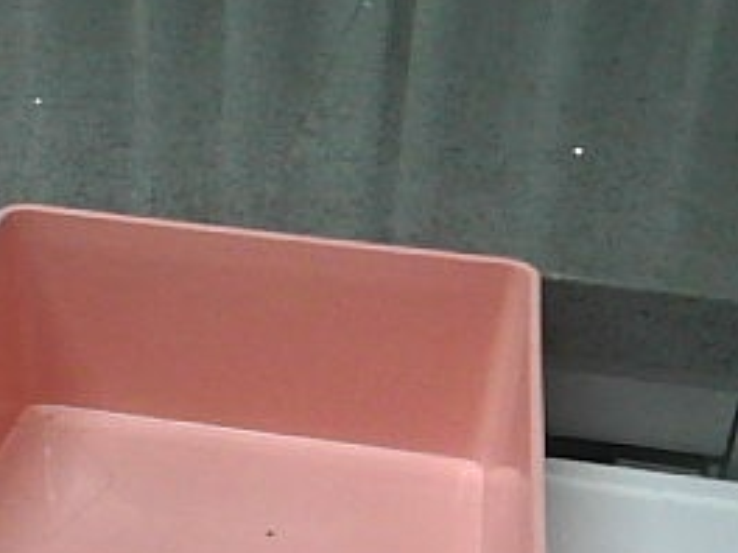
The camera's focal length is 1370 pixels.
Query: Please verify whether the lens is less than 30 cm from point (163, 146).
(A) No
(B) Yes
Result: A
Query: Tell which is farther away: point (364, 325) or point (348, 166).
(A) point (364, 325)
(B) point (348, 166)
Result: B
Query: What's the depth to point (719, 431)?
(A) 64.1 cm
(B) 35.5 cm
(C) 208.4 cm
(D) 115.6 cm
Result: A
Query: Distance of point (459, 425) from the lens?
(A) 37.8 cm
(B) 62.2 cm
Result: B
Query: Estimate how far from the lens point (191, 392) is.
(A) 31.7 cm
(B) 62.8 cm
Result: B
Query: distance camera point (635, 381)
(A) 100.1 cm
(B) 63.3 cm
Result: B
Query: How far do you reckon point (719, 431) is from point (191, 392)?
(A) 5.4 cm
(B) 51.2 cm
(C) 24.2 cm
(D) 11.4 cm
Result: C
